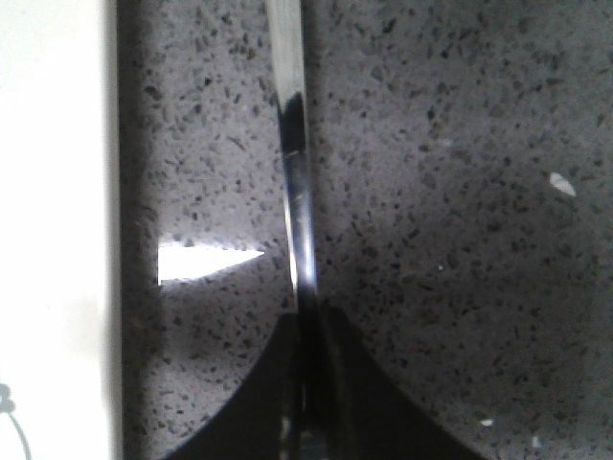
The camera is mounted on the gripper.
**Question:** So how far away from us is point 85,41 in this picture (inches)? Reply in plain English.
**Answer:** Maybe 4.6 inches.

**Question:** Let me know the depth of point 248,93. (in inches) Reply in plain English.
**Answer:** Maybe 4.7 inches.

**Question:** Between point 467,130 and point 85,41, what's the distance (inches)? Reply in plain English.
**Answer:** Somewhere around 3.8 inches.

**Question:** How far away does point 202,257 sit from the point where this was shot (inches)? Reply in plain English.
**Answer:** Point 202,257 sits about 5.0 inches away.

**Question:** If you stretched a string from point 110,220 straight to point 202,257, how long would it be (inches)? Reply in plain English.
**Answer:** Somewhere around 1.0 inches.

**Question:** Length of the straight line joining point 567,32 and point 64,186 (inches)? Reply in plain English.
**Answer:** approx 5.2 inches

**Question:** Is point 467,130 in excess of 2 inches from the lens? Answer yes or no.
**Answer:** yes

**Question:** How far does point 567,32 lie from the point of view of this shot (inches)? Reply in plain English.
**Answer:** It's roughly 4.4 inches from the lens.

